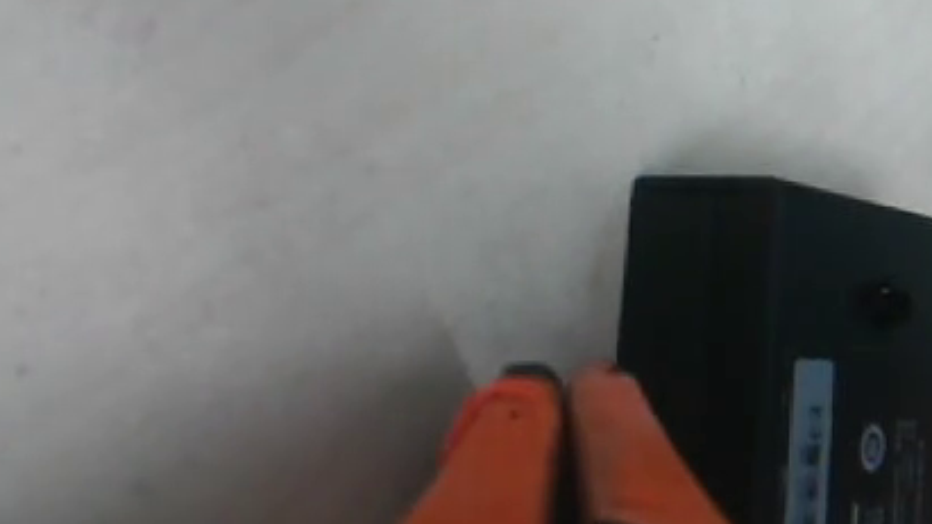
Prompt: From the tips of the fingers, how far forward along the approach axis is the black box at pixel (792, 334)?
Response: 1.7 cm

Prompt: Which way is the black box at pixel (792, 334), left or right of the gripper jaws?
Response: right

